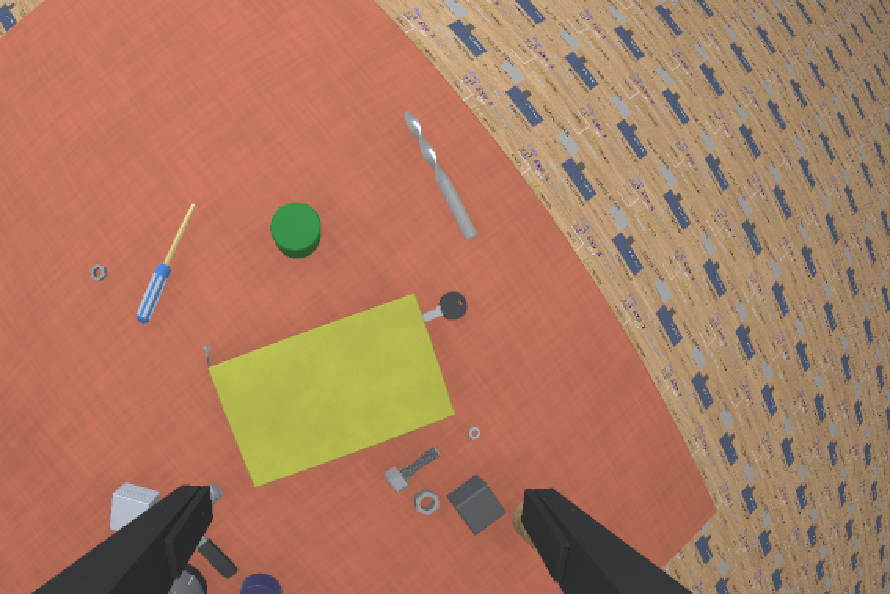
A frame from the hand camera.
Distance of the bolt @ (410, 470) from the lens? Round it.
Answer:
In this image, the depth of the bolt @ (410, 470) is roughly 16 in.
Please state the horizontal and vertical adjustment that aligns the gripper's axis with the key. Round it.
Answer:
You point straight at the key after moving 3 in to the right and 1 in up.
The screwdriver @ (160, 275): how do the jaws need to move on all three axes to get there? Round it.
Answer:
To bring the fingertips to the screwdriver @ (160, 275), the gripper must move 7 in to the left, 2 in up and 10 in forward.
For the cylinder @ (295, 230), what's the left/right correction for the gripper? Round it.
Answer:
Measured sideways from the fingers, the position of the cylinder @ (295, 230) is 2 in to the left.
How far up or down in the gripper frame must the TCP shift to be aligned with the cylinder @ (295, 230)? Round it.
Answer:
From the hand camera's perspective, the cylinder @ (295, 230) is offset from the gripper centerline by 4 in up.
